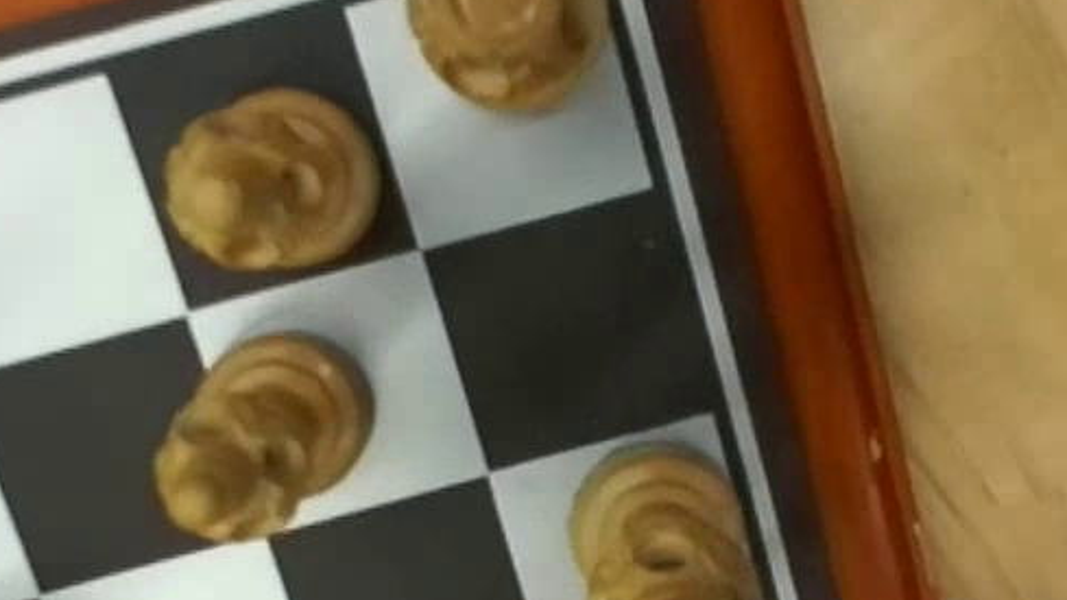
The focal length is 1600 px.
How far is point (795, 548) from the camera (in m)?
0.279
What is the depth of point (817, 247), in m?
0.271
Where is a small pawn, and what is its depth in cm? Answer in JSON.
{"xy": [265, 437], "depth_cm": 21.8}
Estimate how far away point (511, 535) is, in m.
0.274
